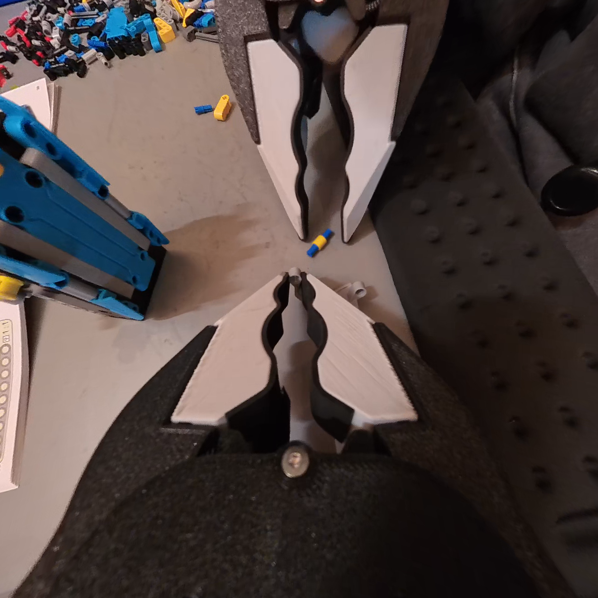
nearer to lens (the surface at <571, 32> / the white booklet @ <13, 404>): white booklet @ <13, 404>
less depth (the surface at <577, 518> vs the surface at <501, 260>): surface at <577, 518>
the surface at <0, 63> ↔ the white booklet @ <13, 404> distance (mm): 392
the surface at <0, 63> observed depth (mm): 286
measured distance the surface at <571, 32> to the surface at <565, 322> (mm): 244
lens-to-surface at <565, 322> distance (mm): 132
lens-to-surface at <546, 135> distance (mm): 199
